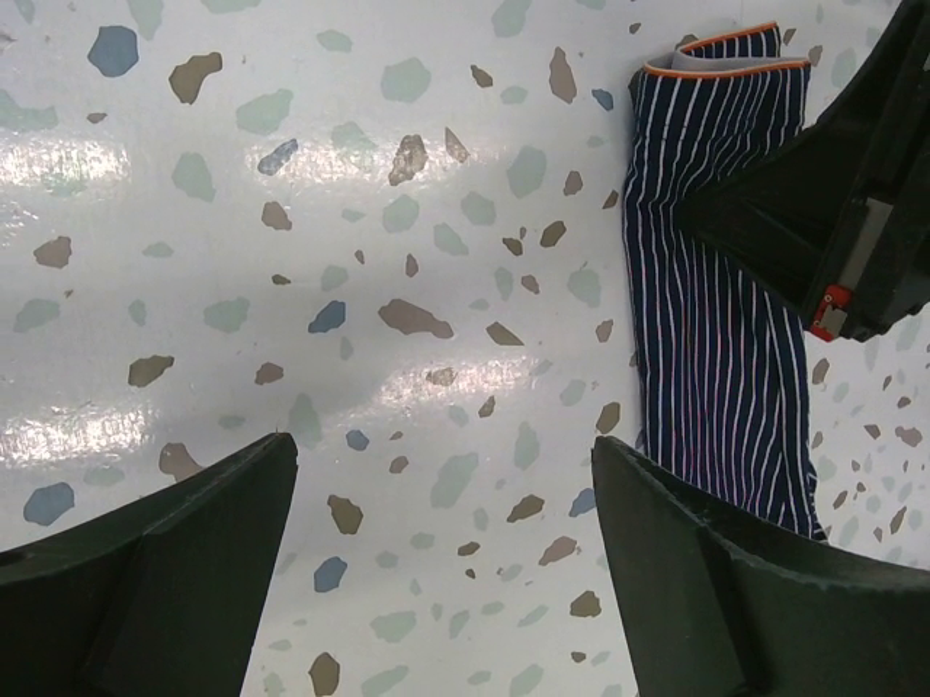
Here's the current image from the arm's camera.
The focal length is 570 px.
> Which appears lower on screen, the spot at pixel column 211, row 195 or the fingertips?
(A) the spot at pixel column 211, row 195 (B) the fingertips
(B) the fingertips
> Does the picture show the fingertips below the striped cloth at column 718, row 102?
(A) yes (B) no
(A) yes
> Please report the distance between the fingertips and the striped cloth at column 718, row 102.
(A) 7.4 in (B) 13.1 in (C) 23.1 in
(A) 7.4 in
